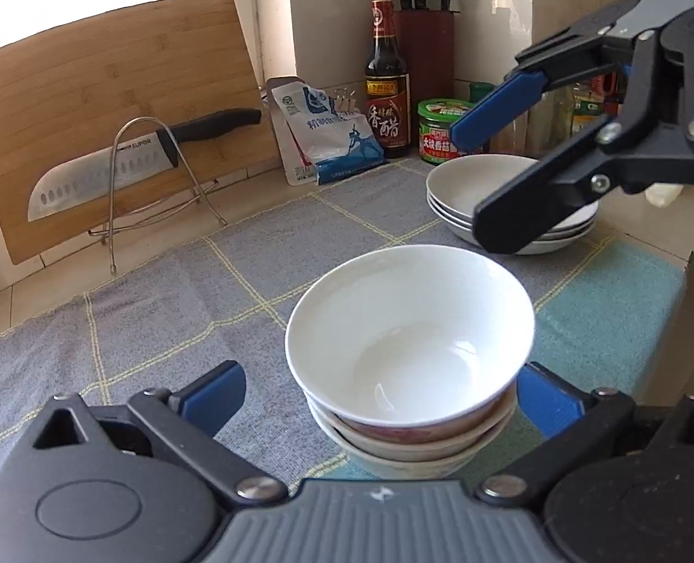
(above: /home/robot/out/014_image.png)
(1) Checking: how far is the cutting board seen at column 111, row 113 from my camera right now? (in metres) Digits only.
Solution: 0.392
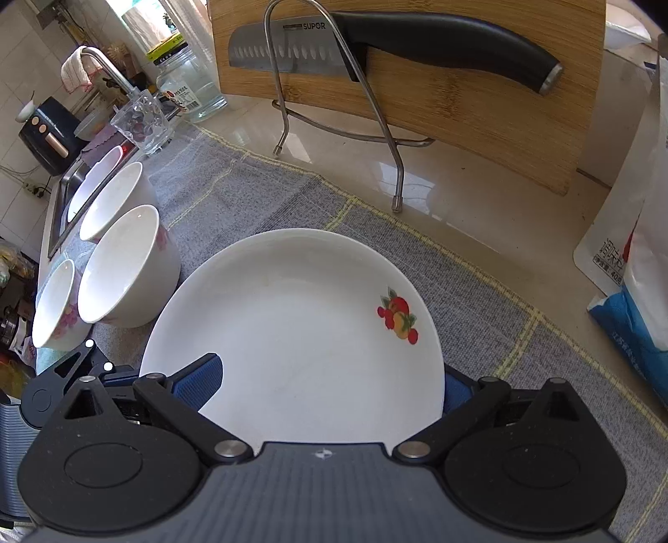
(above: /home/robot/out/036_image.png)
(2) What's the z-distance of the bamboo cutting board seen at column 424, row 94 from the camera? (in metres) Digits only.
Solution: 0.140
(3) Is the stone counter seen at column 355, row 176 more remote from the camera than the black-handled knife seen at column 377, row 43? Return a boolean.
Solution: true
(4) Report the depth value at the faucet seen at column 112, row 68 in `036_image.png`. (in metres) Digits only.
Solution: 0.475
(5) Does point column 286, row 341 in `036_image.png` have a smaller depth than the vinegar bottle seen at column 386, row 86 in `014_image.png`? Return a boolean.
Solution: true
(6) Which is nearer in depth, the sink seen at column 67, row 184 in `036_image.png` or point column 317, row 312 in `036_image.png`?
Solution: point column 317, row 312 in `036_image.png`
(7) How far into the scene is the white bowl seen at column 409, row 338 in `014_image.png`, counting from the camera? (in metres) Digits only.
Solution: 0.221
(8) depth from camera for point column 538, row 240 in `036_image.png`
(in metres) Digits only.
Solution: 0.161
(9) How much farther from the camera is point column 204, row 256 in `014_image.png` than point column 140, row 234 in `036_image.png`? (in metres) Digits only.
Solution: 0.189
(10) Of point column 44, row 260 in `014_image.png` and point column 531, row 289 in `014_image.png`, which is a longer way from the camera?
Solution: point column 44, row 260 in `014_image.png`
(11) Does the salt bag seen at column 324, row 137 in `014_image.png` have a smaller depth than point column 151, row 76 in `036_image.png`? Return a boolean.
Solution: true
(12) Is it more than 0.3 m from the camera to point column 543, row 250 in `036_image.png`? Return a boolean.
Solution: false
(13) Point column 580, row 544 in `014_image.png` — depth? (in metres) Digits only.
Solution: 0.042
